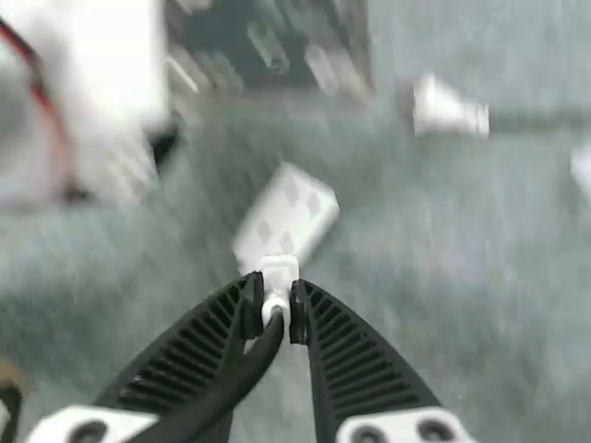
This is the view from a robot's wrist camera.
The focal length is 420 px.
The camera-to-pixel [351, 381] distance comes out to 9.0 cm.
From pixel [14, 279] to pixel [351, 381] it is 18.4 cm.
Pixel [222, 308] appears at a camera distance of 10.9 cm.
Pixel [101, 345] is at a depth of 19.6 cm.
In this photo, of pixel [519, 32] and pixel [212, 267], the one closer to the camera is pixel [212, 267].
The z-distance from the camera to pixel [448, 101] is 21.5 cm.
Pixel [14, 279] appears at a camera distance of 19.8 cm.
